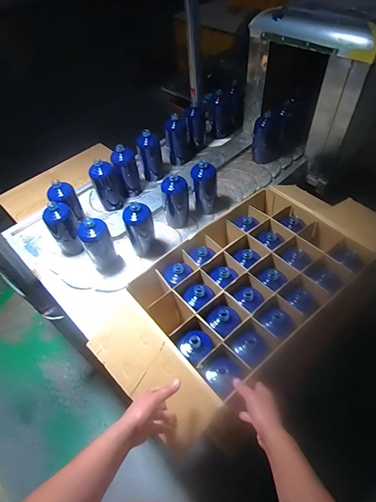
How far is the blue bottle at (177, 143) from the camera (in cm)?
124.1
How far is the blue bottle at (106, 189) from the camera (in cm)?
109.5
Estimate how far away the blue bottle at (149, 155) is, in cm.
118.3
